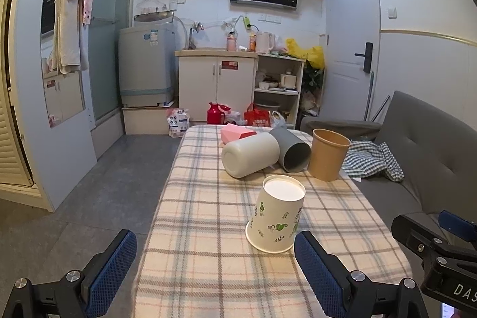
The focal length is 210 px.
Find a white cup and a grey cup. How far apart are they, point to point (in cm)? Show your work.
White cup: at (270, 231), depth: about 23.6 cm
Grey cup: at (295, 154), depth: about 44.5 cm
Difference in the image plane: about 16.0 cm
Depth difference = 44.5 - 23.6 = 20.9 cm
Straight-line distance = sqrt(difference in the image plane^2 + depth difference^2) = sqrt(16.0^2 + 20.9^2) = 26.3 cm
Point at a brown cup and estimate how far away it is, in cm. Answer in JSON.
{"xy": [329, 146], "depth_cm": 35.9}
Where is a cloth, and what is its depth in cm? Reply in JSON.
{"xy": [204, 289], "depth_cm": 20.3}
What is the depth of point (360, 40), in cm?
112.3
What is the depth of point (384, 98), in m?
1.00
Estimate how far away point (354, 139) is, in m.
1.04
